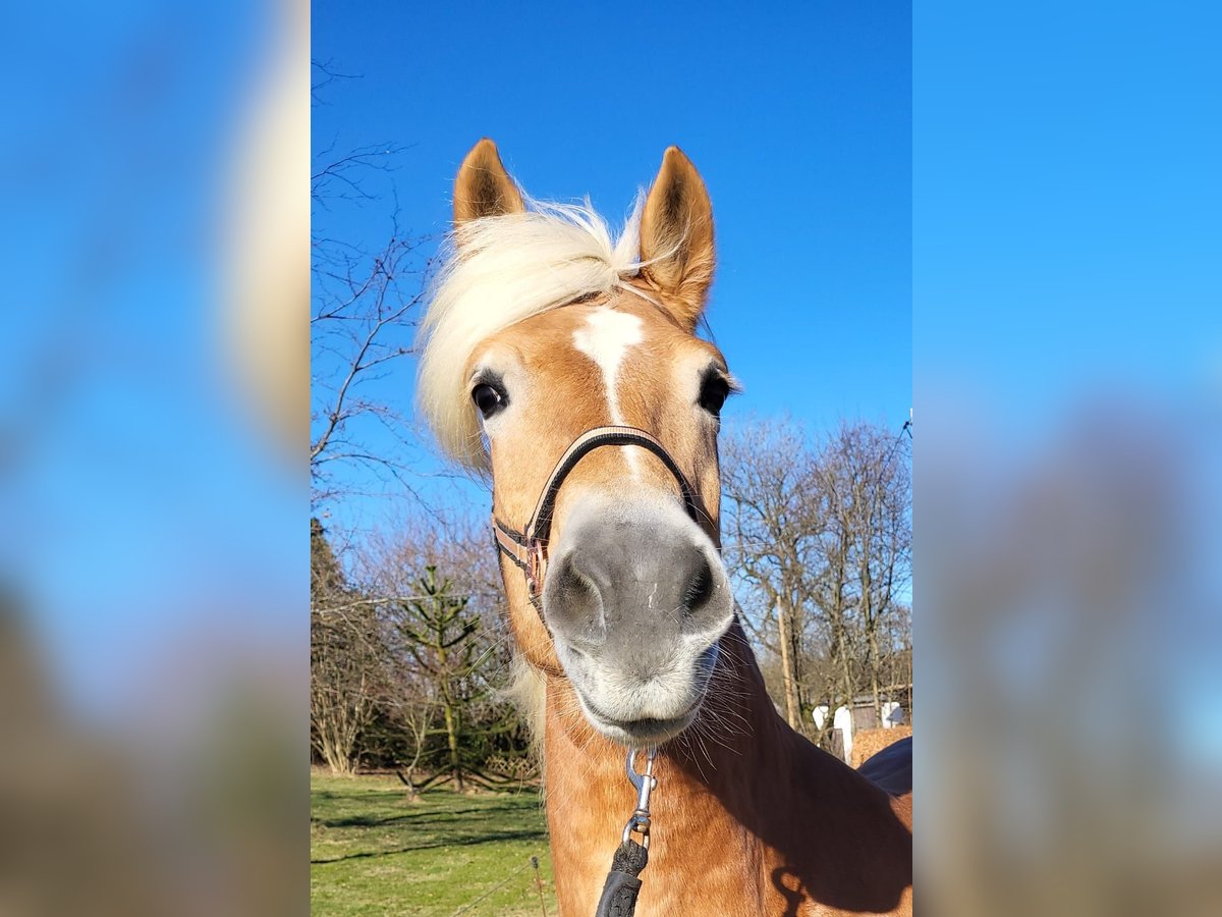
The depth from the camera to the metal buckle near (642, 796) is 100.9 cm.
